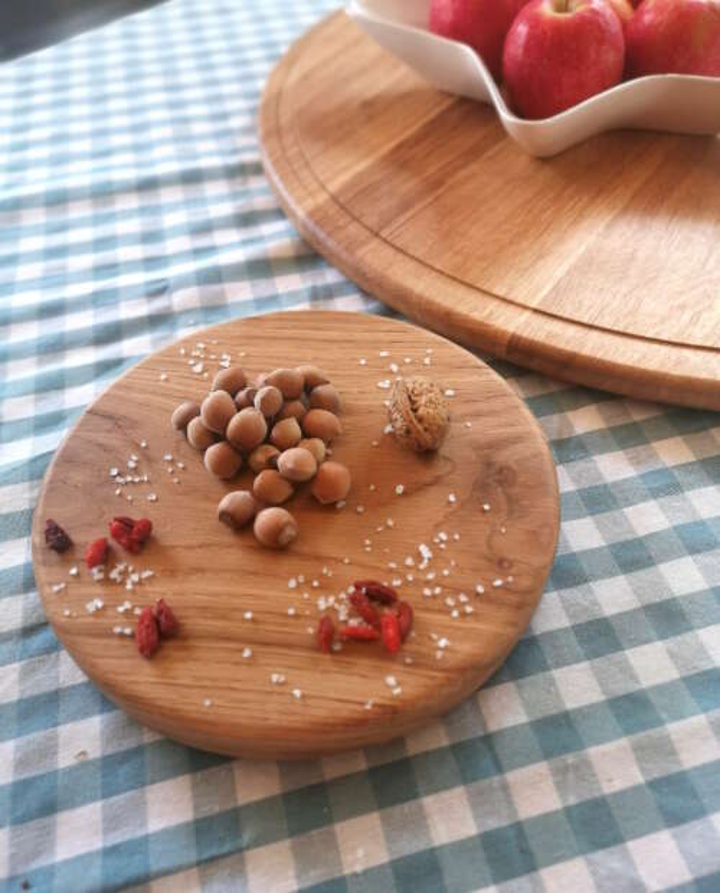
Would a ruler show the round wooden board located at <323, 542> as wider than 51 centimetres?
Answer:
No.
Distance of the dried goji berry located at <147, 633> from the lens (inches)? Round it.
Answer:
20 inches from the camera.
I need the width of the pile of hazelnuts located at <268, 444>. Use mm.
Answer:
Probably around 82 millimetres.
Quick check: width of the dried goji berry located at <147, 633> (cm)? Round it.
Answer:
About 1 centimetre.
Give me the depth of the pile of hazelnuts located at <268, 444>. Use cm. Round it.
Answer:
Around 56 centimetres.
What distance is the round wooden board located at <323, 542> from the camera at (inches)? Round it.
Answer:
Maybe 21 inches.
